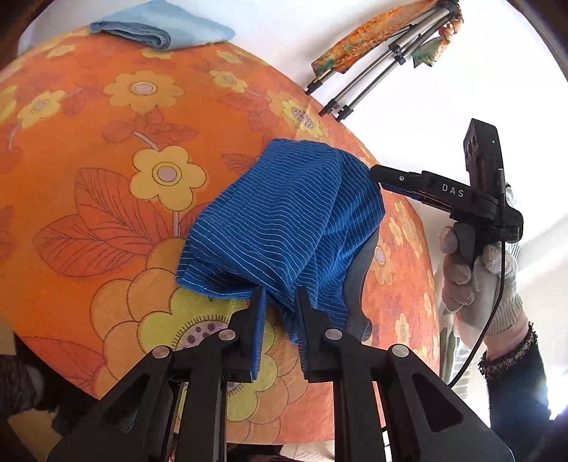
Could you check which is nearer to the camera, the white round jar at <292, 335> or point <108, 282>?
No white round jar in this image

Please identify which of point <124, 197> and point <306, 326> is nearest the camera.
point <306, 326>

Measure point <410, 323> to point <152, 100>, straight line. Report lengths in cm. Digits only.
52.0

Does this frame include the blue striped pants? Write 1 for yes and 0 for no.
1

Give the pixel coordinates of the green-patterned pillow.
No green-patterned pillow visible

